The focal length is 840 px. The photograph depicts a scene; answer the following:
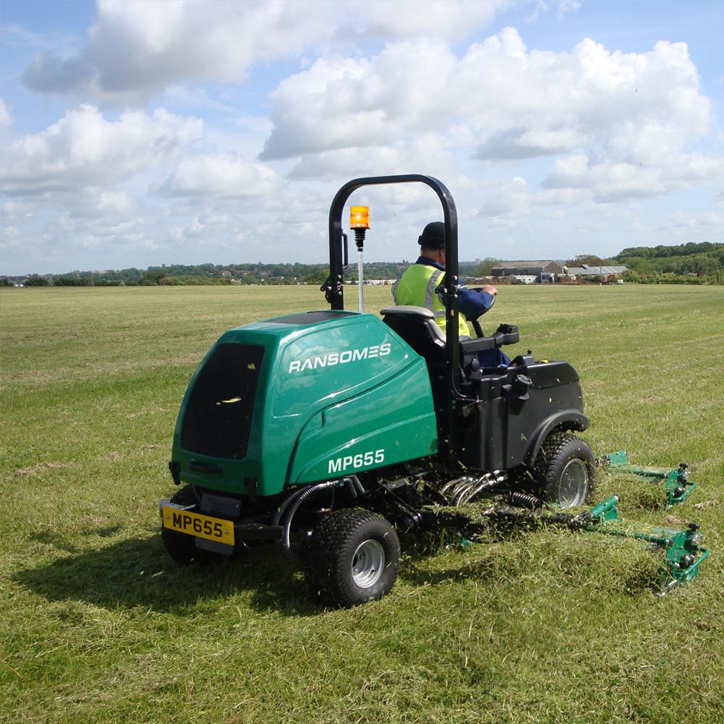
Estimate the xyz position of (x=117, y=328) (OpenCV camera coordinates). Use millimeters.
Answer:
(-8333, -1148, 28672)

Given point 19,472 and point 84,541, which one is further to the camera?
point 19,472

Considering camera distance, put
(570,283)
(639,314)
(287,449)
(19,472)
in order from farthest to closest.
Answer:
1. (570,283)
2. (639,314)
3. (19,472)
4. (287,449)

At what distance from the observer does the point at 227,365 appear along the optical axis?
15.7 ft

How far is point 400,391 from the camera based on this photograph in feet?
16.4

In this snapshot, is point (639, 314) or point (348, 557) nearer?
point (348, 557)

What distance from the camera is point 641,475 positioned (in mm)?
6562

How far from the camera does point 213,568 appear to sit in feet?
17.5

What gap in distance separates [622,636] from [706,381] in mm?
9456

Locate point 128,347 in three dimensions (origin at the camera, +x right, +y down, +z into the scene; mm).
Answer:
(-6110, -388, 22000)

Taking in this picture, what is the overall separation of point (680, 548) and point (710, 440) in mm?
4051

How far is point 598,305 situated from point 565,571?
34.3 metres

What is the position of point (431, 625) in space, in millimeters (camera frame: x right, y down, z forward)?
(354, 1333, 4258)

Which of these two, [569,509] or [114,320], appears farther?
[114,320]

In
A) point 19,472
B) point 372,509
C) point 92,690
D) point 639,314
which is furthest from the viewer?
point 639,314

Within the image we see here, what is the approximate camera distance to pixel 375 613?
14.7 ft

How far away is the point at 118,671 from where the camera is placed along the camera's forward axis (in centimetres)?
395

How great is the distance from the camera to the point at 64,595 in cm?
499

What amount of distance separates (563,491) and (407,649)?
2304 millimetres

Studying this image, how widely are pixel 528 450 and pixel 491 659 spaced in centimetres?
208

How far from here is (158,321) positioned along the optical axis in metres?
31.6

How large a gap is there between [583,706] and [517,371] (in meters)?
2.46

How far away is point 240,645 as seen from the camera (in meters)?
4.17
